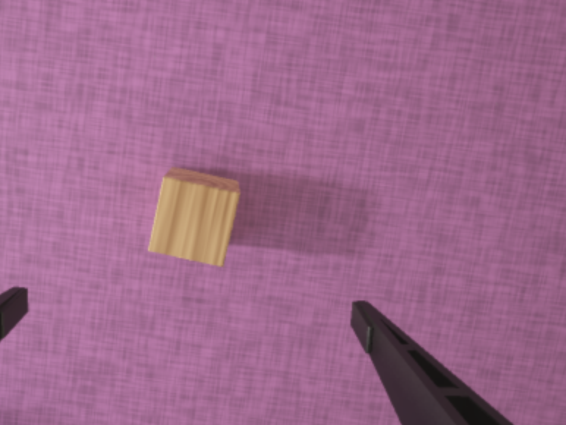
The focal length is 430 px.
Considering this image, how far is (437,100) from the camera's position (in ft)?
0.85

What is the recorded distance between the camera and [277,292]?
27.5cm

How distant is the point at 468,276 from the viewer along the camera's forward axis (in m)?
0.29

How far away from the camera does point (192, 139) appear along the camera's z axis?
0.804 ft

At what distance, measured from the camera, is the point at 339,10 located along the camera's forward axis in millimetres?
240

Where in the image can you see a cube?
(194, 216)
